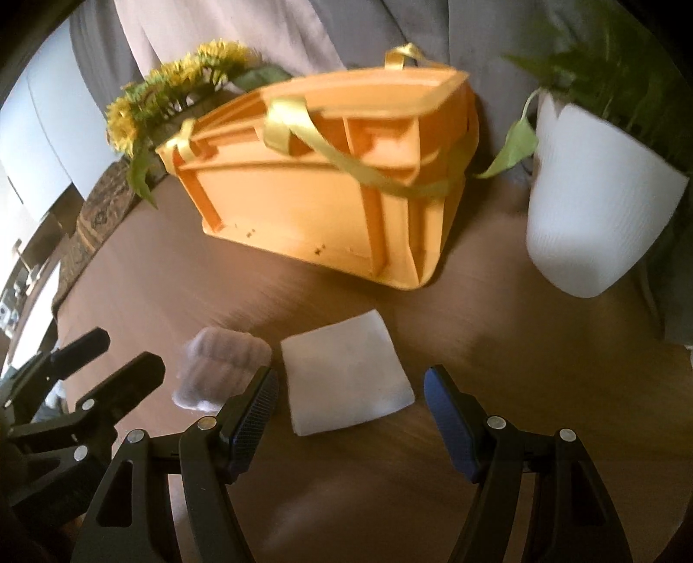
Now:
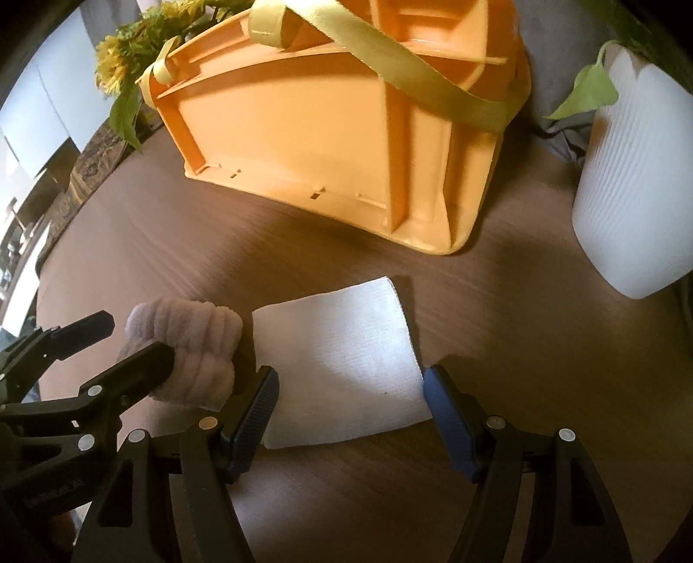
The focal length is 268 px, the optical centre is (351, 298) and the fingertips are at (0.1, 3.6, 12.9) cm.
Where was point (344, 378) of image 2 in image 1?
[349, 382]
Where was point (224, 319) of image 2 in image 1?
[259, 345]
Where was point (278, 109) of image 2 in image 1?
[286, 189]
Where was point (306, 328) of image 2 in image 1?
[319, 350]
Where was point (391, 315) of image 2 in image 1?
[381, 336]
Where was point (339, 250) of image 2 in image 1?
[339, 293]
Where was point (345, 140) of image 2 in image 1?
[337, 213]
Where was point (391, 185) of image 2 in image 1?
[371, 245]
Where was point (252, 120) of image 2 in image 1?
[264, 195]
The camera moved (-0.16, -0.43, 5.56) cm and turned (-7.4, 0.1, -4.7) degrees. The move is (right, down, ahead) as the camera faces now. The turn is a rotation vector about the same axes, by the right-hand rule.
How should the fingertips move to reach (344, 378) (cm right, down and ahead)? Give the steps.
Match in image 1: (349, 382)
Lens distortion: small
Corrected for the turn = (349, 382) rotated by (7.4, -0.1, 4.7) degrees = (343, 345)
Shift in y = 345 - 378 = -33 px
Pixels from centre = 345 - 298 = 47 px
Depth = (focal length * move down - pixels from centre * move ahead) / shift = (268 * (-0.43) - 47 * 5.56) / (-33) = (-115.24 - 261.32) / (-33) = -376.56 / (-33) = 11.4 cm
Right of the camera = (x - centre x) * depth / focal length = (344 - 351) * 11.4 / 268 = -0.3 cm
Down from the camera = (y - centre y) * depth / focal length = (378 - 298) * 11.4 / 268 = 3.4 cm
Offset = (right, down, depth) - fingertips = (-0.3, 3.4, 11.4) - (0.1, 3.6, 12.9) = (-0.4, -0.2, -1.5) cm
Would closing now pinch that exact spot? yes
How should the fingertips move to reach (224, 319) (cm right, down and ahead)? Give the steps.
Match in image 1: (259, 345)
Lens distortion: too large to triangulate
Depth ≈ 12.3 cm
Right of the camera ≈ -6.3 cm
Down from the camera ≈ 1.1 cm
Offset = (right, down, depth) - fingertips = (-6.3, 1.1, 12.3) - (0.1, 3.6, 12.9) = (-6.4, -2.5, -0.6) cm
Would closing now pinch that exact spot? no
